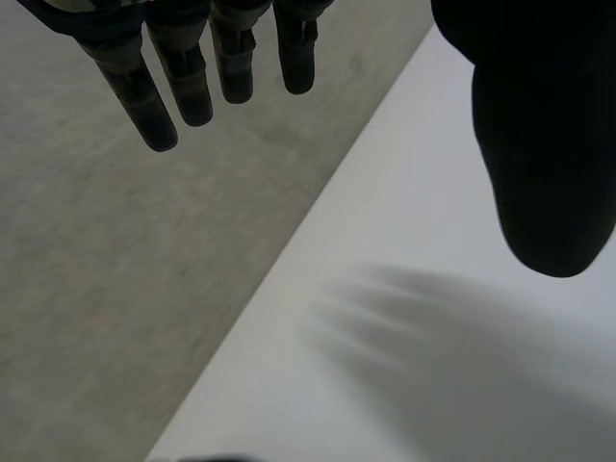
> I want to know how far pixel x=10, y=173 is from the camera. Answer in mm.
Roughly 426 mm from the viewpoint.
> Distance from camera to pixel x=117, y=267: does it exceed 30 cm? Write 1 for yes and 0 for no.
1
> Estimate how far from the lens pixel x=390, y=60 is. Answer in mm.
Close to 635 mm.
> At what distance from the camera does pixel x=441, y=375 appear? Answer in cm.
21.9 cm.
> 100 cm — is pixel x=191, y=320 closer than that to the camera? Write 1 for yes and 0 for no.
1
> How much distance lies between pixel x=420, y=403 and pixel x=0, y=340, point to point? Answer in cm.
About 47.2 cm.
